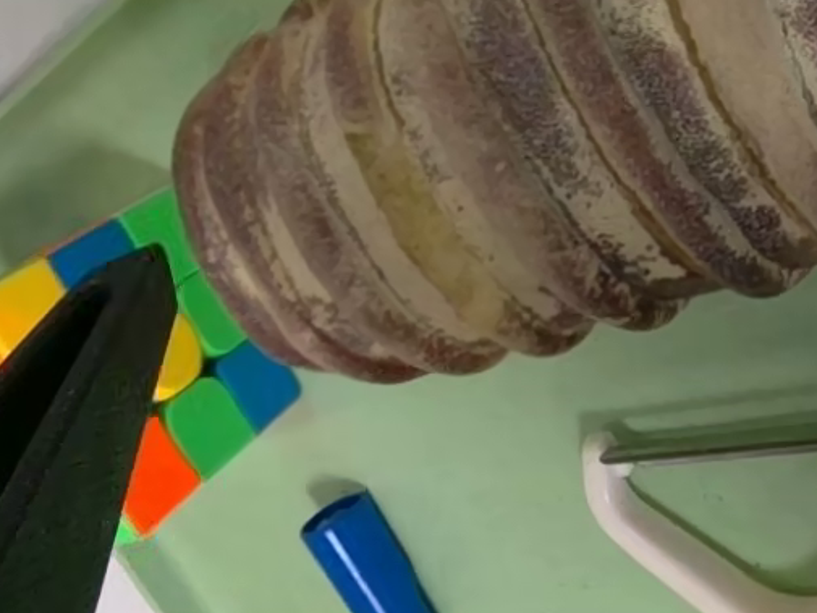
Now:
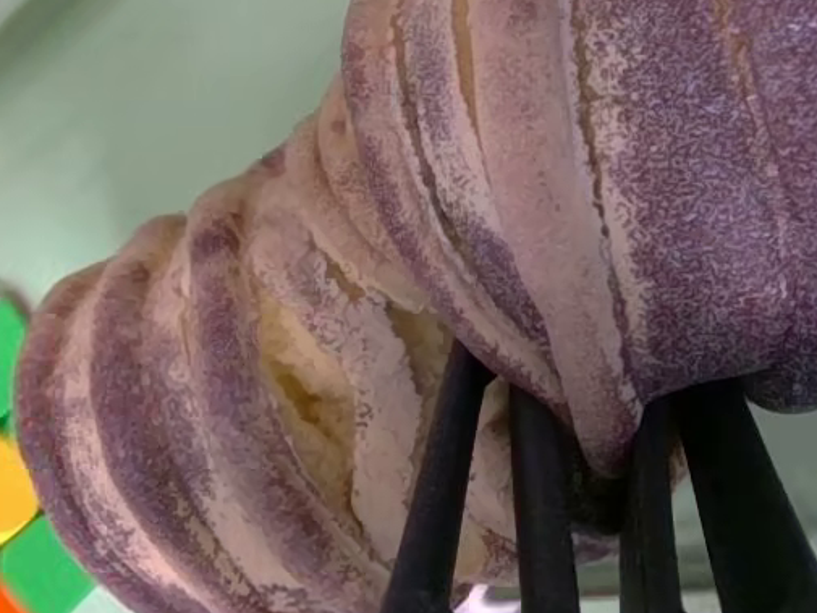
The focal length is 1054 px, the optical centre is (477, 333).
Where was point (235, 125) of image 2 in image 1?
hidden
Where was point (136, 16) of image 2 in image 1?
out of view
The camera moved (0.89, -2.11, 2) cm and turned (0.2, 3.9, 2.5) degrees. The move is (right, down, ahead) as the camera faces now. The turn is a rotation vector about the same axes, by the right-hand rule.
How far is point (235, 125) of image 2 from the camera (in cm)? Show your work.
In image 1: hidden, so can't triangulate
Depth by eye ~ 16.4 cm
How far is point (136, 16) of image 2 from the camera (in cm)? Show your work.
In image 1: out of view, so can't triangulate
Depth by eye ~ 16.2 cm
